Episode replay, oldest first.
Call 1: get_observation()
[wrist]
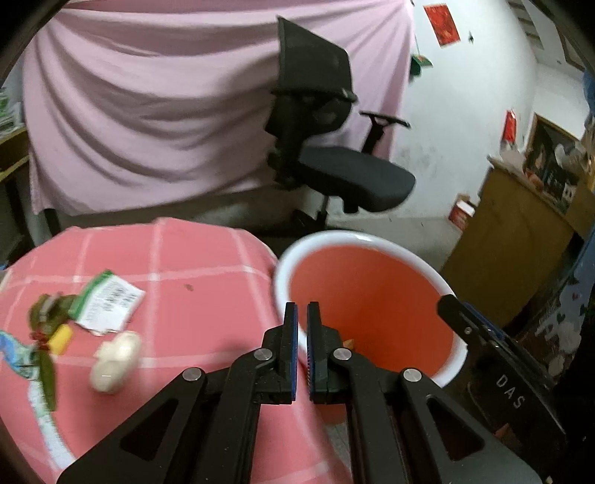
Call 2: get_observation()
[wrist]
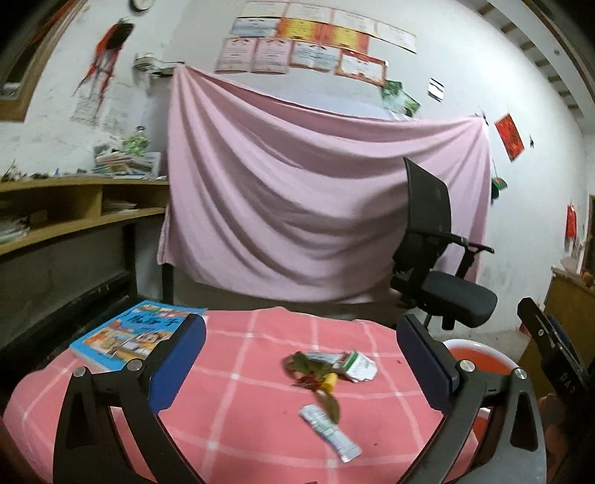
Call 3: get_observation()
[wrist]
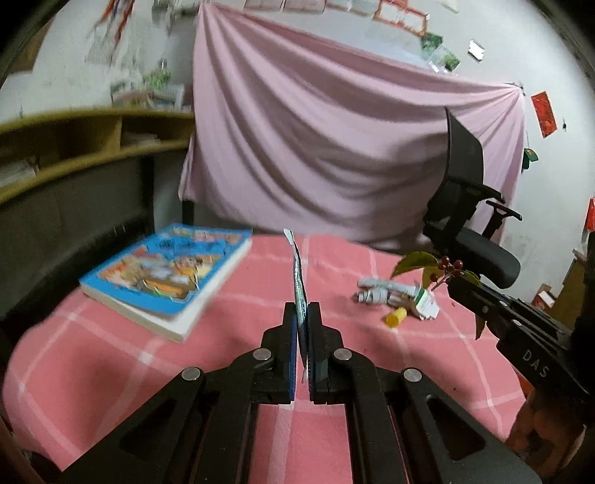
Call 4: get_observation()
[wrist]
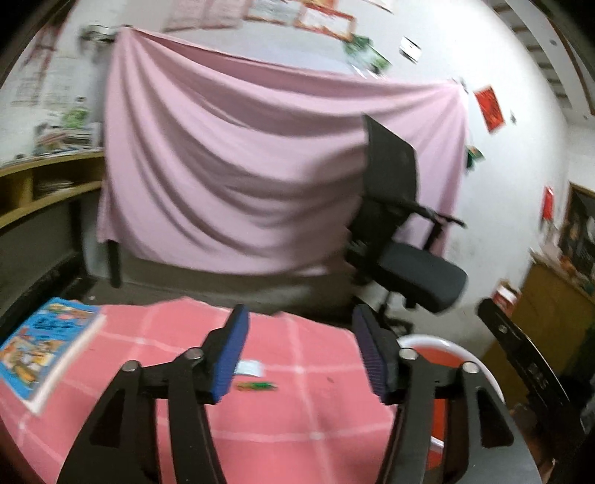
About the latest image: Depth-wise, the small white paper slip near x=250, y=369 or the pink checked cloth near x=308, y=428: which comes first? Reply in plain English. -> The pink checked cloth, I think.
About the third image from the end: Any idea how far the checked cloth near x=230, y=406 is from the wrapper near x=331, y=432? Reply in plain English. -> Somewhere around 106 millimetres.
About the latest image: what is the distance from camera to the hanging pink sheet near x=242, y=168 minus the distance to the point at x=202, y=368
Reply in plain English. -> About 770 millimetres further away.
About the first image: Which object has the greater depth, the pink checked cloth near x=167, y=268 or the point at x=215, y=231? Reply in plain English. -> The point at x=215, y=231 lies farther out.
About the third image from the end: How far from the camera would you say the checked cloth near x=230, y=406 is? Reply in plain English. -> Approximately 191 millimetres.
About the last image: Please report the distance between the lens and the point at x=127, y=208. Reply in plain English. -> 749 millimetres.
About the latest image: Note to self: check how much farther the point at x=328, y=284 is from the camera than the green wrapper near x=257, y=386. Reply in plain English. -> by 999 millimetres
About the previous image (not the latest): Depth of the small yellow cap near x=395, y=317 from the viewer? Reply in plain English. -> Its depth is about 224 millimetres.
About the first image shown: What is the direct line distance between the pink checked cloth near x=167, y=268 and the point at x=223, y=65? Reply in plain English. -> 823 millimetres or so.
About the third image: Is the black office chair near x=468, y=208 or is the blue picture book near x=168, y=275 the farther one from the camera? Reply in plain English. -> the black office chair
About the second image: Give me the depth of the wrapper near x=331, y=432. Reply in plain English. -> 170 millimetres.
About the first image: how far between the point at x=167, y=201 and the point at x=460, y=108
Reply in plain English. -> Best guess: 1983 millimetres.
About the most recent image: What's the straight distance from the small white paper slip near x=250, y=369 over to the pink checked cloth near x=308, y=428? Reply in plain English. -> Somewhere around 104 millimetres.
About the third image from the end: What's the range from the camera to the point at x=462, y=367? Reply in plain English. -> Around 58 millimetres.
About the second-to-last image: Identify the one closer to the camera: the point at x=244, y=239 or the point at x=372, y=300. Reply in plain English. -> Closer: the point at x=372, y=300
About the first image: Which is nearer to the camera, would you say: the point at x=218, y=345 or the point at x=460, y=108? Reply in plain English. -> Looks like the point at x=218, y=345.
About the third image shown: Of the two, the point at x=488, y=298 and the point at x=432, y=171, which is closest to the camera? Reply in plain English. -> The point at x=488, y=298, by the look of it.
